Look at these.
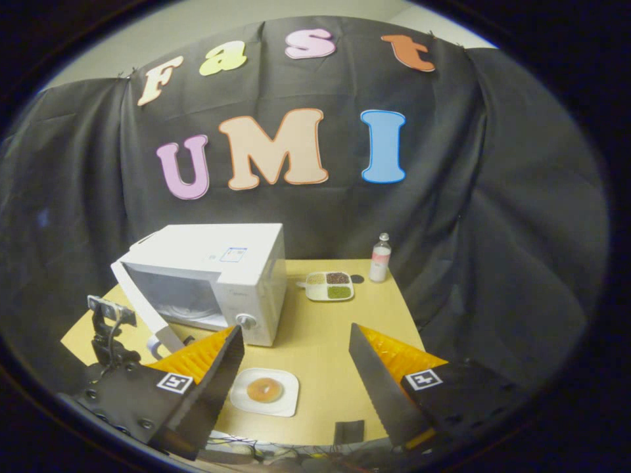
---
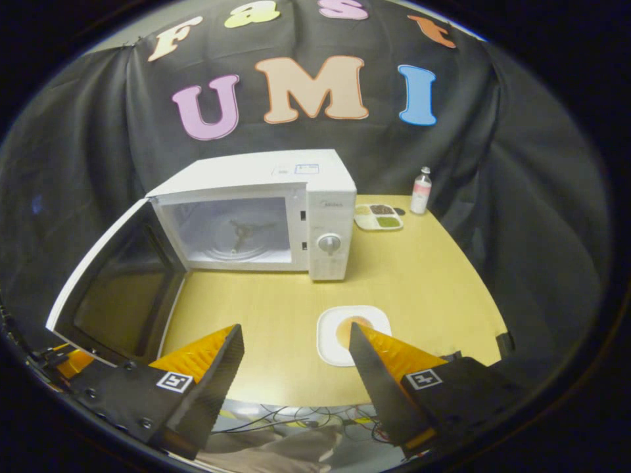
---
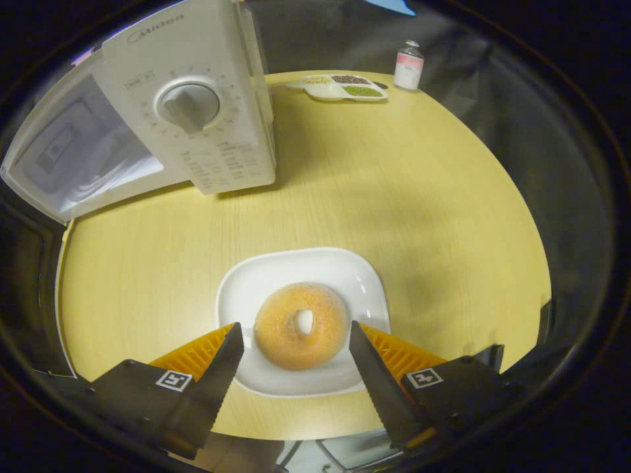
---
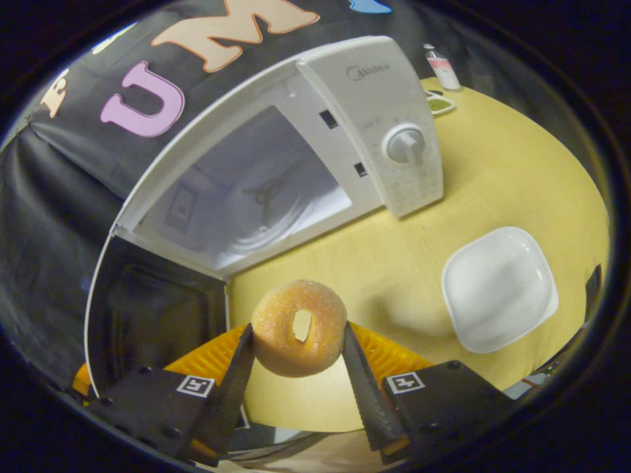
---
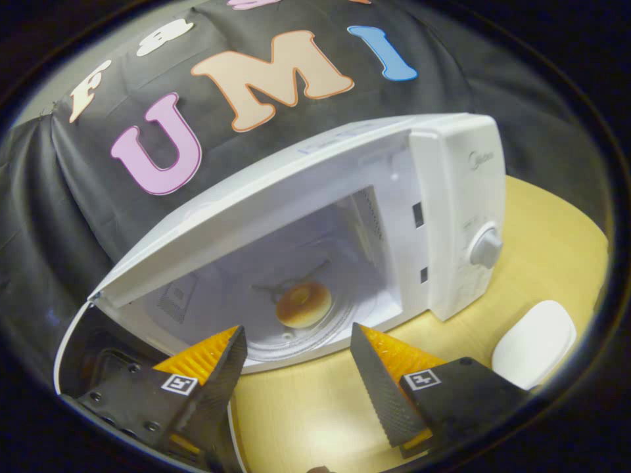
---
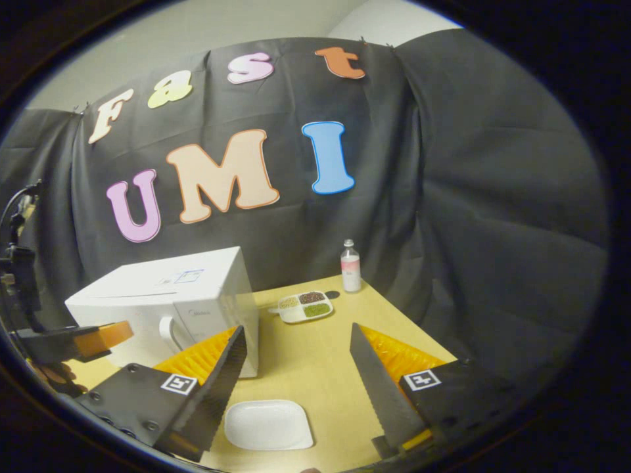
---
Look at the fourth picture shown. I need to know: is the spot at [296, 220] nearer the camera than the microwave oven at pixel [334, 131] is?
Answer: no
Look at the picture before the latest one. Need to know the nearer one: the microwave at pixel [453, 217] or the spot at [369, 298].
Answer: The microwave at pixel [453, 217] is in front.
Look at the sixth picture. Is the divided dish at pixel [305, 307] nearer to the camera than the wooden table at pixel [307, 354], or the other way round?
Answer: I'd say the wooden table.
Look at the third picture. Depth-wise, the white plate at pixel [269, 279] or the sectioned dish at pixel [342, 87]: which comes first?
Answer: The white plate, it seems.
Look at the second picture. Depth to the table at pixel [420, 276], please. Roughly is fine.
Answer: 0.47 metres or so.
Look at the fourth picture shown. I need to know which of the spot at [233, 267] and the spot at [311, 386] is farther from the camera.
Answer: The spot at [233, 267], it's more distant.
